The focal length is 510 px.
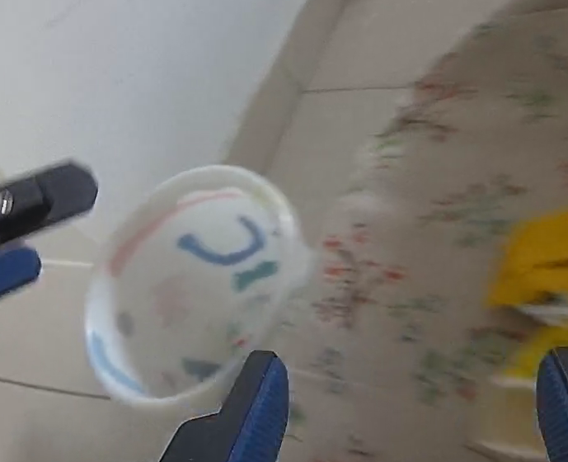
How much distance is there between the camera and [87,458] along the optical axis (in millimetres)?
522

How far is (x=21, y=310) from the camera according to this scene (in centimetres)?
48.3

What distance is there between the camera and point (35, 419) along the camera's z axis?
0.480m

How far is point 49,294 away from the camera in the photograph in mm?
508

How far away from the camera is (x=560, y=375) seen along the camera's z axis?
8.8cm

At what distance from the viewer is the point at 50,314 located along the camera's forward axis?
50.8 centimetres
